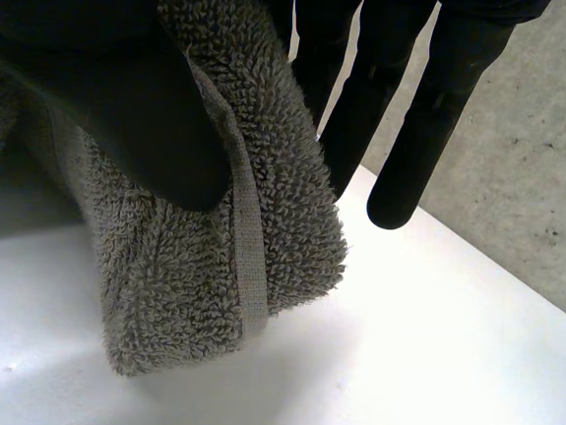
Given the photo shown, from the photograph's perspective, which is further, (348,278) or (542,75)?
(542,75)

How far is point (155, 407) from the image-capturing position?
153 mm

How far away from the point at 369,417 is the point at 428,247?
30.4 cm

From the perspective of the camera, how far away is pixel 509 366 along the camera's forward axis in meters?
0.313

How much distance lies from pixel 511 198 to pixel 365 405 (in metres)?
0.465

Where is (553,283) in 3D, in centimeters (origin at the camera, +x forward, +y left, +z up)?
(53.4, -36.8, -9.7)

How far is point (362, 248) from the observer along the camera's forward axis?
36.7 centimetres

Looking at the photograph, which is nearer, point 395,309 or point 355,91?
point 355,91

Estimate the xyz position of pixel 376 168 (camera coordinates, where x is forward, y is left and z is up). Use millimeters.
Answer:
(664, -158, 74)

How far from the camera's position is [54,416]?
139 millimetres

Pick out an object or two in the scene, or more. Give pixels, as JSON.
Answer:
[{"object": "towel", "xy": [206, 269]}]

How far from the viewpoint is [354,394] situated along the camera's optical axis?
206mm

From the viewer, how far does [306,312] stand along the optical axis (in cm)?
24.5

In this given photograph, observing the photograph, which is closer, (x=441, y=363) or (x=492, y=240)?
(x=441, y=363)

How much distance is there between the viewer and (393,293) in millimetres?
321

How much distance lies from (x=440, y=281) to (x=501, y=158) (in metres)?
0.266

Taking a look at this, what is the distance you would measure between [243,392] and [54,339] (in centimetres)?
8.5

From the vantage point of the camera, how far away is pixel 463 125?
22.89 inches
